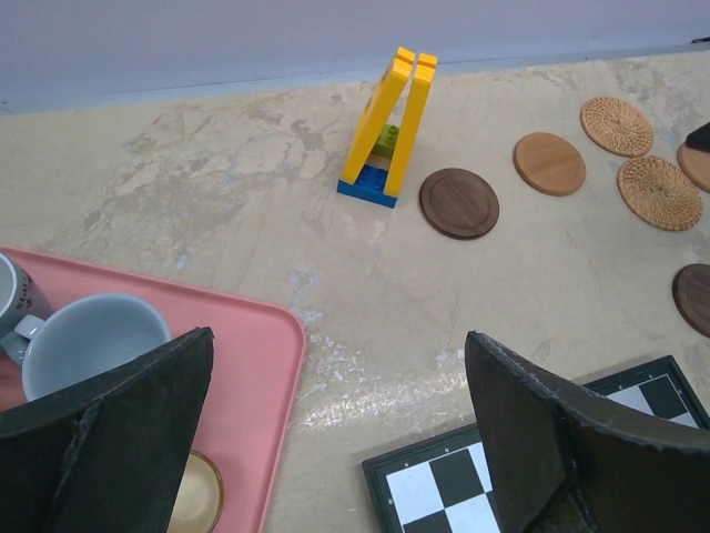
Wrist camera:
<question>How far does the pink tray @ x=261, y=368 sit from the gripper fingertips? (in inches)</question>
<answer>approx 9.7 in</answer>
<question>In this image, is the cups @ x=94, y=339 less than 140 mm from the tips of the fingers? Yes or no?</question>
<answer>no</answer>
